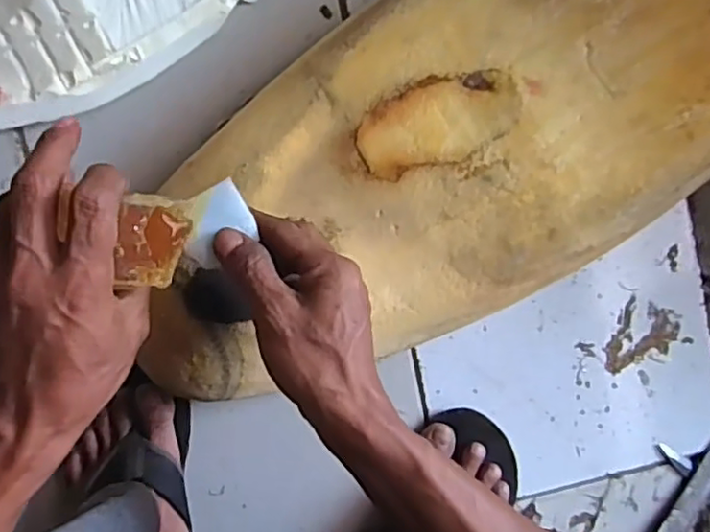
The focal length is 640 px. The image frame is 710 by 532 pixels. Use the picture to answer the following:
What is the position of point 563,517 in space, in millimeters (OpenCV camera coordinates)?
(207, 251, 634)

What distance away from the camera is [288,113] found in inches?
20.12

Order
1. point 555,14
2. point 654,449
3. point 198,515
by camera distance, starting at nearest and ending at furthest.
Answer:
point 555,14, point 198,515, point 654,449

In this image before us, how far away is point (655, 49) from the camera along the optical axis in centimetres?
53.0

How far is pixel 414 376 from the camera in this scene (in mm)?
606

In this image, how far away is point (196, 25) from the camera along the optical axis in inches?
21.84

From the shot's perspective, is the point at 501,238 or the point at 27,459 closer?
the point at 27,459

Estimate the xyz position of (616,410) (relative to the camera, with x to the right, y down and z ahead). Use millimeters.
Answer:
(256, 144, 636)

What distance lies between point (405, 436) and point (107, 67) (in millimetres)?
395

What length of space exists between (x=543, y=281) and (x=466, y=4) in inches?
9.10

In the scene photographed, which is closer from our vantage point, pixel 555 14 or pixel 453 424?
pixel 555 14

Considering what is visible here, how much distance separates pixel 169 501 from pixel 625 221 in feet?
1.465

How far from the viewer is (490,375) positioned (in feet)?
2.023

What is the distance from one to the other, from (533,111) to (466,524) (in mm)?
331

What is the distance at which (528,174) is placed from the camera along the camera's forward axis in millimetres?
529

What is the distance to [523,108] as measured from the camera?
1.734 feet

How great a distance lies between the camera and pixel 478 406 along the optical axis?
0.614 meters

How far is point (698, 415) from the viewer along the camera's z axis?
2.141ft

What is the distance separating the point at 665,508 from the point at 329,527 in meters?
0.336

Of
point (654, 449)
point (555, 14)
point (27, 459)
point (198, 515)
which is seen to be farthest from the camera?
point (654, 449)

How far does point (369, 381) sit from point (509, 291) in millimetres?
224

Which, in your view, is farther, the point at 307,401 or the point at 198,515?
the point at 198,515

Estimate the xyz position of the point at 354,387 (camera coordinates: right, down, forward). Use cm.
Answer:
(0.0, 6.7, 34.6)
